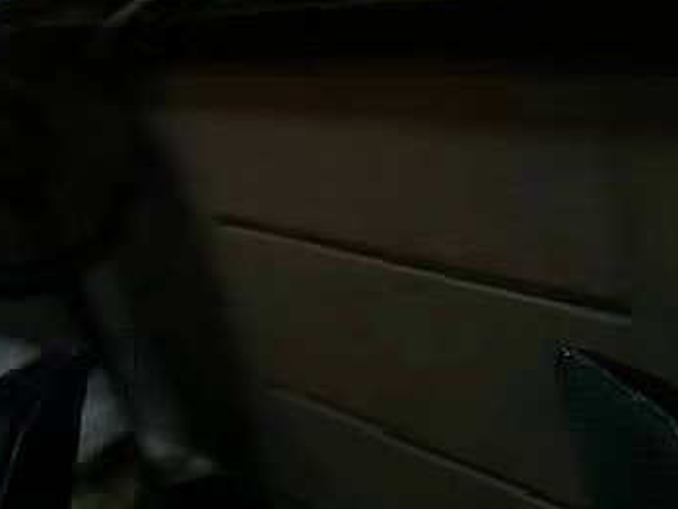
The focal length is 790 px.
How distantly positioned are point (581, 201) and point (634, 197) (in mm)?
38

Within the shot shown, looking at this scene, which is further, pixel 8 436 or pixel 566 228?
pixel 566 228

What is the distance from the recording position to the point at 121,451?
99.4 centimetres

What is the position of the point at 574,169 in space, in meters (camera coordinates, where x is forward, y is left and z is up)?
(0.573, -0.163, 0.059)

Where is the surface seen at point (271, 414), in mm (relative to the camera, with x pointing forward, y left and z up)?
(1060, 92, -215)

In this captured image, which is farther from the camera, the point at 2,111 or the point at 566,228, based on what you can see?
the point at 2,111

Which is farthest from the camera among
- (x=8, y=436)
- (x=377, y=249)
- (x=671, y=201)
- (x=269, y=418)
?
(x=269, y=418)

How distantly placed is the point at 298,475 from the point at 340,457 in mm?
131

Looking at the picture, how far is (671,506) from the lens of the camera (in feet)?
0.28

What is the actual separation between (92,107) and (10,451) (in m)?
0.86

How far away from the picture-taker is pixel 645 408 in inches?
3.63

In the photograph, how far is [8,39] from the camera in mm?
851

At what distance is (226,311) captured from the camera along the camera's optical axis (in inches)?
39.02

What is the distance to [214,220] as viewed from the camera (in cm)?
90.3

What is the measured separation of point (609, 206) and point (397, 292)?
0.805 ft

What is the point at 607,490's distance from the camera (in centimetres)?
9.8

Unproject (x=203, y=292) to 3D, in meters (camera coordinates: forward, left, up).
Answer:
(1.004, 0.175, -0.048)

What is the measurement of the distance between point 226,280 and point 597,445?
0.87m

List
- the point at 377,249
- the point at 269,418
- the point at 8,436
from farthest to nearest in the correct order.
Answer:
the point at 269,418 > the point at 377,249 > the point at 8,436

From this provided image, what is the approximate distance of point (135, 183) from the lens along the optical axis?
2.997ft

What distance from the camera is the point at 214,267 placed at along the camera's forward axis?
954 mm

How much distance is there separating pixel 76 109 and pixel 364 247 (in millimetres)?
379

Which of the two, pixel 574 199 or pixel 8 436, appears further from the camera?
pixel 574 199
